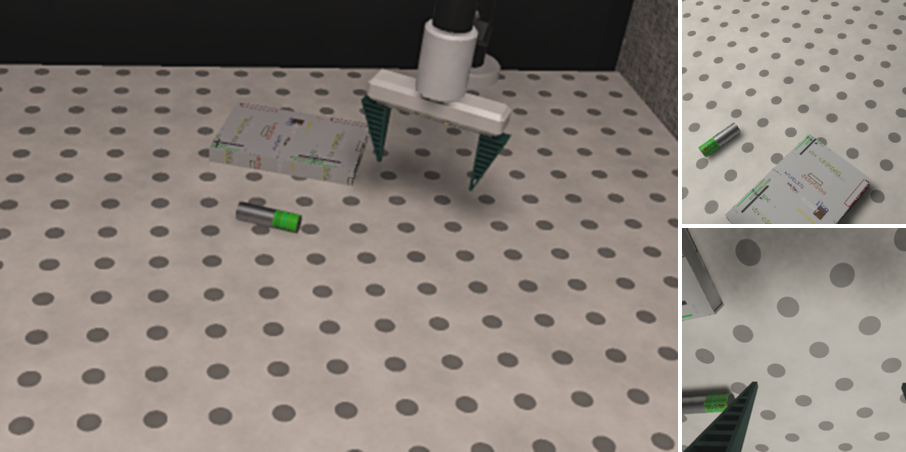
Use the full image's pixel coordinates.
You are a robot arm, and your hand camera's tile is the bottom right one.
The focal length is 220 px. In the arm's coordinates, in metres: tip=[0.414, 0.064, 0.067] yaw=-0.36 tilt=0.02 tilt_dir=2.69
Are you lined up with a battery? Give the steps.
Battery: at (700, 403)
Spot straight below the gripper: (827, 337)
Error right in the picture ~ -0.140 m
Error up in the picture ~ -0.079 m
Picture right, in the arm's axes = (cos(yaw), sin(yaw)) = (cos(-0.36), sin(-0.36)) = (0.936, -0.352)
Picture up, in the arm's axes = (-sin(yaw), cos(yaw)) = (0.352, 0.936)
Move = error right * picture right + error up * picture up = -0.140 * (0.936, -0.352) + (-0.079) * (0.352, 0.936) = (-0.159, -0.025) m
Target = tip + move = (0.414, 0.064) + (-0.159, -0.025) = (0.255, 0.039) m
Length of the move = sqrt((-0.159)**2 + (-0.025)**2) = 0.161 m
Lined up (within 0.02 m)? 0.161 >= 0.02, so no
